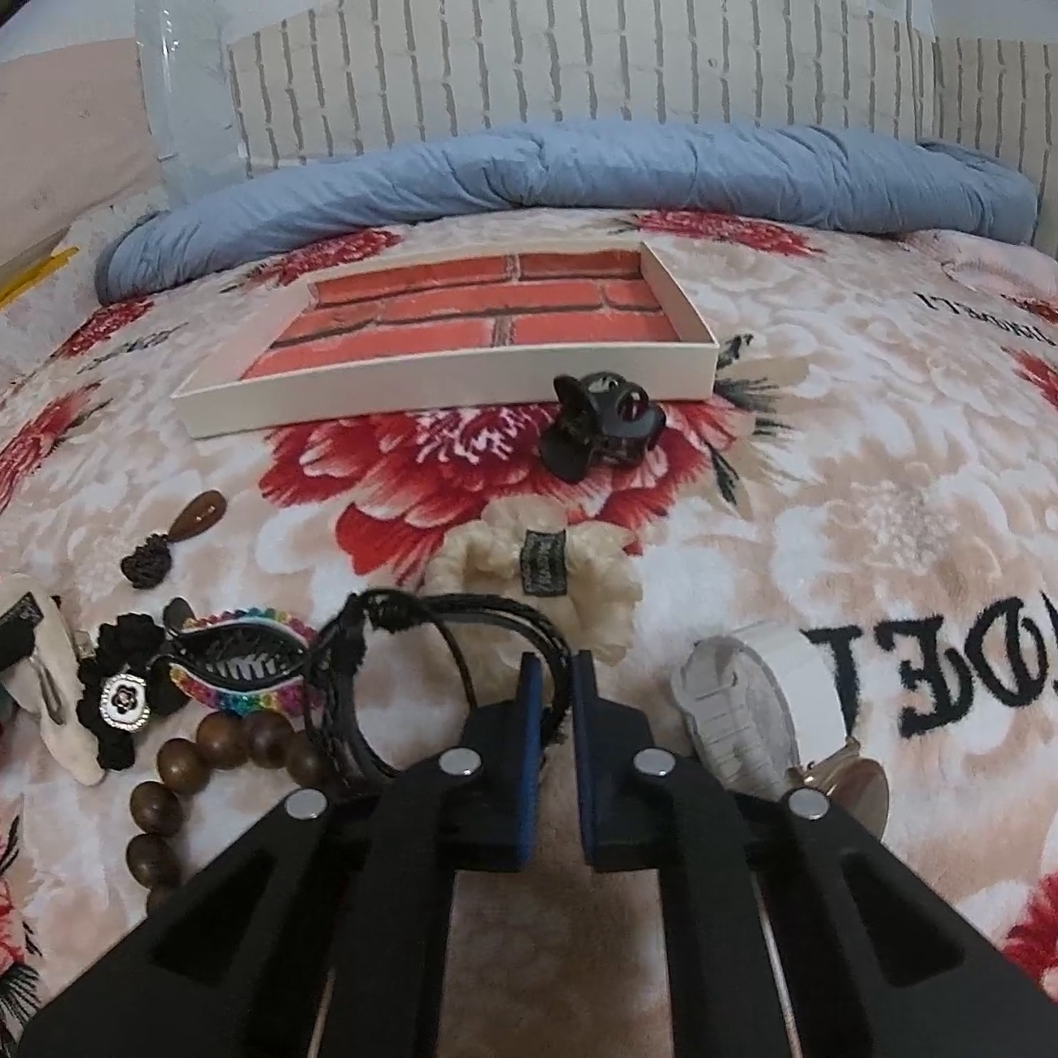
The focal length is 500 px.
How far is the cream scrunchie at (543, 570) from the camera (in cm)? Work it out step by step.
Physical size ≈ 6.3 cm
Opposite edges: (449, 531), (636, 605)
Size in pixels = √((636 - 449)² + (605 - 531)²) = 201 px
Depth = focal length · physical size / size in pixels = 500 · 6.3 / 201 = 15.7 cm
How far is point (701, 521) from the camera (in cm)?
20.4
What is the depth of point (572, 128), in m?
0.68
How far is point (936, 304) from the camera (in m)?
0.41
